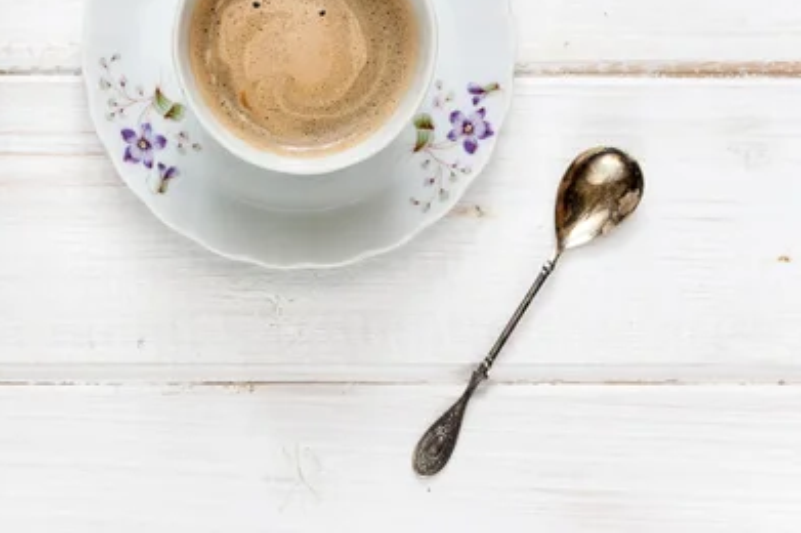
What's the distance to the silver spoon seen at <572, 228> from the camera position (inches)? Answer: It's roughly 25.3 inches from the lens.
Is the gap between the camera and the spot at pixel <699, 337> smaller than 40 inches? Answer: yes
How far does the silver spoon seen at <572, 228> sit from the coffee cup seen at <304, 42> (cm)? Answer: My estimate is 10.9 centimeters.
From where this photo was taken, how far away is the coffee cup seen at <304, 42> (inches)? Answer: Its depth is about 25.0 inches.
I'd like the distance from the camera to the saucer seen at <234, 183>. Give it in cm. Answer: That's 63.0 centimeters.
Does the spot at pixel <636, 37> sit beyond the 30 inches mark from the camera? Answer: no
